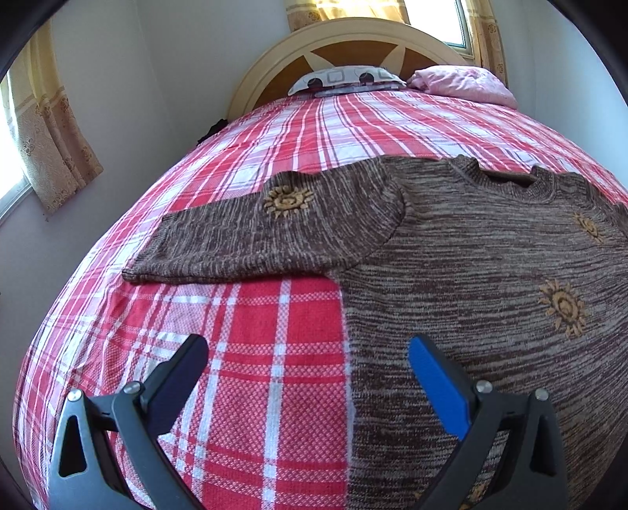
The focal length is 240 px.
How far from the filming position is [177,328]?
0.148 meters

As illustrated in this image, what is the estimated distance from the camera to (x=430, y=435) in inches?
2.90

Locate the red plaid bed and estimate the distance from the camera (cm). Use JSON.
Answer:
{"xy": [275, 391], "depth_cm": 10.8}

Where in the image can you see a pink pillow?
(463,81)

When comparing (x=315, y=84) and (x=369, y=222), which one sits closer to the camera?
(x=369, y=222)

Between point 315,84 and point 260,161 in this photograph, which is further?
point 315,84

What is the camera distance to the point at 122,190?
1.087 m

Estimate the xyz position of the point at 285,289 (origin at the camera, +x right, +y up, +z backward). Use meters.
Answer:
(-0.014, -0.016, -0.156)

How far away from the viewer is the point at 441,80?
0.785 m

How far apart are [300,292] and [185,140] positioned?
2126mm

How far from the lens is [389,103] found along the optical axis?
0.669 meters

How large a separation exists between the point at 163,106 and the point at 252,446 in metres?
2.185

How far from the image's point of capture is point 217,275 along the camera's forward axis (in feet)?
0.563

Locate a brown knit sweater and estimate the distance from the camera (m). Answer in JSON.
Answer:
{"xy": [490, 255], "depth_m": 0.134}

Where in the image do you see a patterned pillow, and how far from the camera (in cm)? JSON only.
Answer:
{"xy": [345, 78], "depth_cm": 99.6}

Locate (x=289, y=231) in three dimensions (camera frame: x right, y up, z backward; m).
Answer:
(-0.014, 0.027, -0.194)

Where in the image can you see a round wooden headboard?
(354,43)

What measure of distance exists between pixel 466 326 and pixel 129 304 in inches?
10.19

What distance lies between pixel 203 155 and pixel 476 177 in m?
0.595

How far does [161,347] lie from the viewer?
138mm

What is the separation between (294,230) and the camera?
0.194 metres

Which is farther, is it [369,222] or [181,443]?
[369,222]
